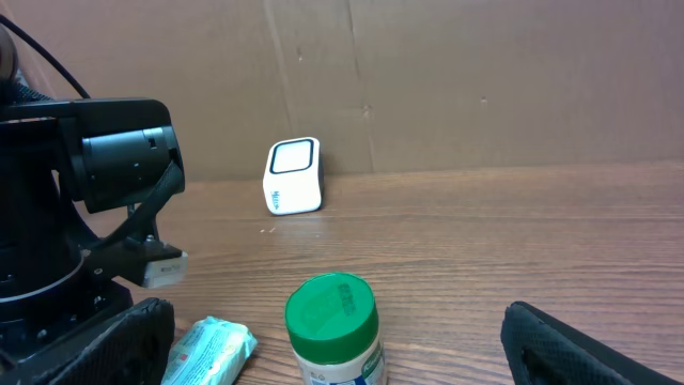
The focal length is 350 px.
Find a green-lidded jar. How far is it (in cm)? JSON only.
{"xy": [331, 309], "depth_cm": 24.1}
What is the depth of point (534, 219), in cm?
42.9
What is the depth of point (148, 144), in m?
0.212
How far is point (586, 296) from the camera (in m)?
0.311
